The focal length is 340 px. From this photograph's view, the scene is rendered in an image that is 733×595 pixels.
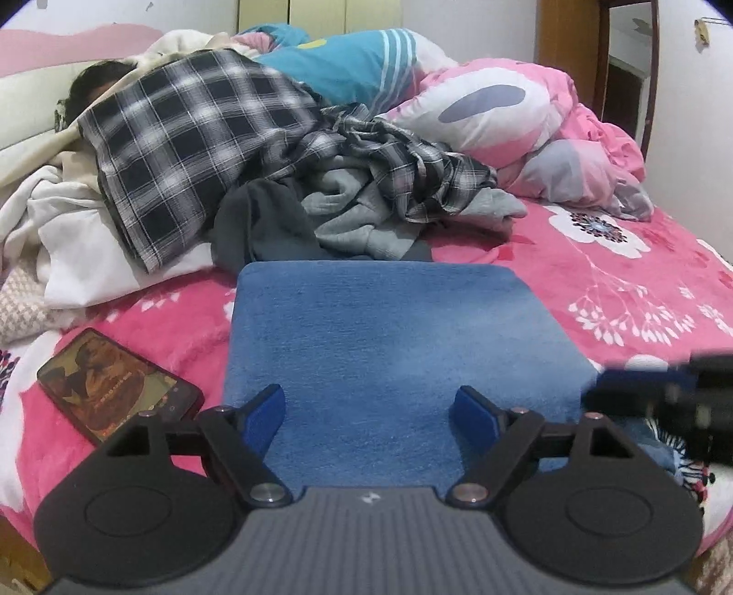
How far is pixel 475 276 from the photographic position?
231mm

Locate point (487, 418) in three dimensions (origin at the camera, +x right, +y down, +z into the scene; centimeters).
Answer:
(4.4, 4.2, 11.6)

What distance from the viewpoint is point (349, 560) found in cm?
4.2

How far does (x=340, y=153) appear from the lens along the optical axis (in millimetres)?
381

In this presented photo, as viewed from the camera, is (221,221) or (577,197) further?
(577,197)

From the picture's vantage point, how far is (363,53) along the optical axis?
0.53m

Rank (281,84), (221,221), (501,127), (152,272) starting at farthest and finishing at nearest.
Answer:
(501,127) > (281,84) > (221,221) > (152,272)

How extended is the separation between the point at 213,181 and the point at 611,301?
474mm

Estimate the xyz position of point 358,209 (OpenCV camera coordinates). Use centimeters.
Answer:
(-1.4, -11.1, 36.6)

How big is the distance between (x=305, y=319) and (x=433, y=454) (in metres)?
0.10

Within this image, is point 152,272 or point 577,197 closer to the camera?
point 152,272

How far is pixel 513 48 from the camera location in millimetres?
1924

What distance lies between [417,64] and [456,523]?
0.78m

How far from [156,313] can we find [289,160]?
8.91 inches

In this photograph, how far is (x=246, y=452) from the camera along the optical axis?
0.239ft

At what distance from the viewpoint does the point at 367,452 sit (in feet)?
0.42

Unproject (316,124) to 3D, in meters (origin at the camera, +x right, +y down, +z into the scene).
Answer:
(-0.072, -0.242, 0.389)

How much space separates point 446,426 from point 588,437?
76mm

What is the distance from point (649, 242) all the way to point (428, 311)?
68.9 centimetres

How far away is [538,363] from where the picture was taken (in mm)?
175

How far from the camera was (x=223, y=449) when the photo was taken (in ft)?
0.24

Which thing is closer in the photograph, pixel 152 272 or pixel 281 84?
pixel 152 272

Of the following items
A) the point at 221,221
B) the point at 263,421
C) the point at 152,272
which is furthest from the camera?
the point at 221,221
